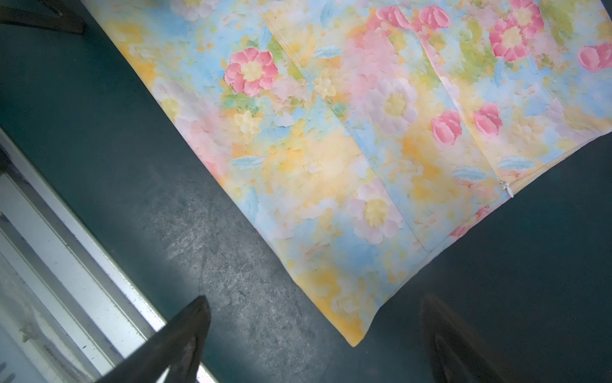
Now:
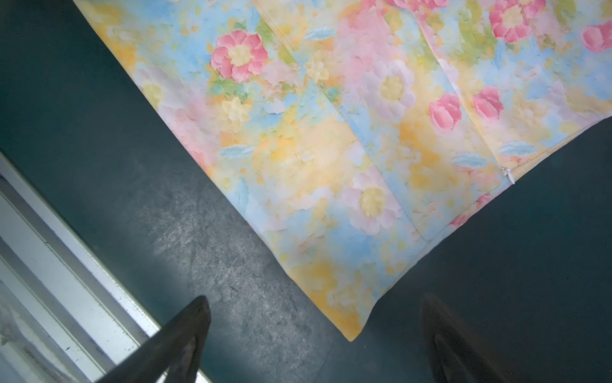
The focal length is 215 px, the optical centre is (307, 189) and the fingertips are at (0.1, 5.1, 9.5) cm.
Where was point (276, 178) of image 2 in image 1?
[284, 188]
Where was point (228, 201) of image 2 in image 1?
[239, 209]
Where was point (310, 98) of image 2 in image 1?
[317, 112]
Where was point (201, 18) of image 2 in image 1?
[216, 36]
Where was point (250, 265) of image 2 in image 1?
[258, 271]
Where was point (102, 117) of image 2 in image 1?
[121, 129]
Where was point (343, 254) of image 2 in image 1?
[347, 262]
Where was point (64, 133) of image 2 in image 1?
[85, 143]
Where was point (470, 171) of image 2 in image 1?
[470, 185]
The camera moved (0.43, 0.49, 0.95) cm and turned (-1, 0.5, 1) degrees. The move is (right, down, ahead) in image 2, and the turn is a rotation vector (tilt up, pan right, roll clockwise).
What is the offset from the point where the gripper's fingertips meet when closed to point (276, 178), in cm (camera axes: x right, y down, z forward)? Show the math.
Match in image 1: (284, 188)
Lens distortion: small
Corrected for the turn = (284, 188) rotated by (1, -0.5, -1) degrees = (282, 185)
Disparity in y = 185 - 178 = 7 px, too small to triangulate
Estimated depth ≈ 18.5 cm
Right of the camera = (x - centre x) · depth / focal length = (276 - 307) · 18.5 / 215 = -2.7 cm
Down from the camera = (y - centre y) · depth / focal length = (178 - 189) · 18.5 / 215 = -0.9 cm
Offset = (right, down, depth) - fingertips = (-2.7, -0.9, 18.5) - (0.1, 5.1, 9.5) = (-2.8, -6.0, 9.0) cm
If I closed now, would that point be between the fingertips? no
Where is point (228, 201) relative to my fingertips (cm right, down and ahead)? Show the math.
Match in image 1: (239, 209)
Lens distortion: small
Corrected for the turn = (239, 209) rotated by (1, -0.5, -1) degrees = (237, 206)
Disparity in x = 237 - 228 = 9 px, too small to triangulate
Estimated depth ≈ 18.7 cm
Right of the camera = (x - centre x) · depth / focal length = (228 - 307) · 18.7 / 215 = -6.9 cm
Down from the camera = (y - centre y) · depth / focal length = (201 - 189) · 18.7 / 215 = 1.0 cm
Offset = (right, down, depth) - fingertips = (-6.9, 1.0, 18.7) - (0.1, 5.1, 9.5) = (-7.0, -4.1, 9.2) cm
If I closed now, would that point be between the fingertips? no
